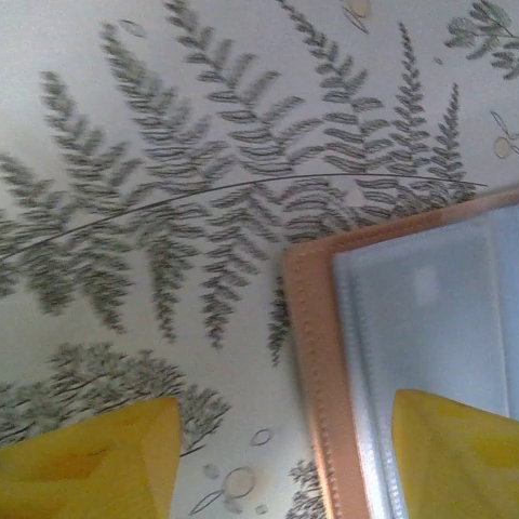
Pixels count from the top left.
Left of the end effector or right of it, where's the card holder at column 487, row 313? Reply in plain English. Relative to the gripper, the card holder at column 487, row 313 is on the right.
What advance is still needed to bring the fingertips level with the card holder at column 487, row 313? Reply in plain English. In the pointing direction, the distance still to close between the jaws and the card holder at column 487, row 313 is 5.2 centimeters.
